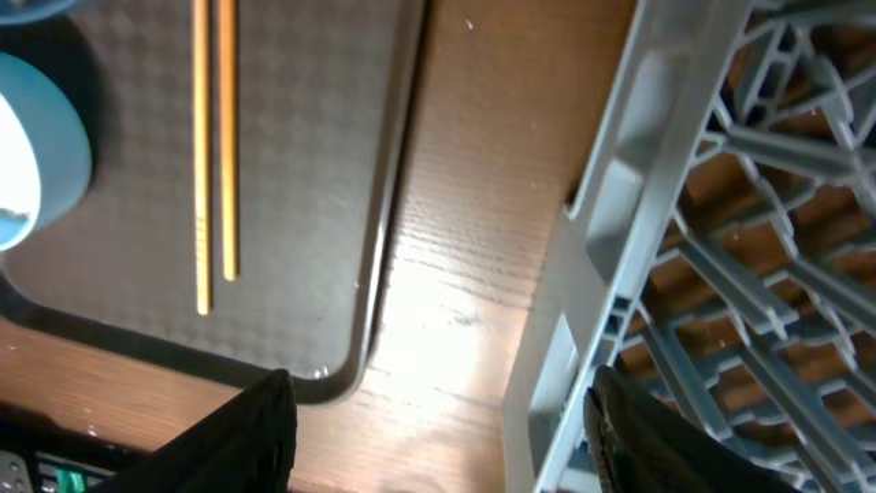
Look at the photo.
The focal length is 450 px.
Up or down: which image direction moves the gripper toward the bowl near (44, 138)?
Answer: Up
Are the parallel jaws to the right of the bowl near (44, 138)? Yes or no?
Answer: Yes
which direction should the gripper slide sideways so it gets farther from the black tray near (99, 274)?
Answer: Right
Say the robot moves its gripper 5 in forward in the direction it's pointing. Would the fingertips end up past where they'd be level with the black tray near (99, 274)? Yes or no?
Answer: No
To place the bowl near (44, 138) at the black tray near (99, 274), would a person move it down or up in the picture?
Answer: Down
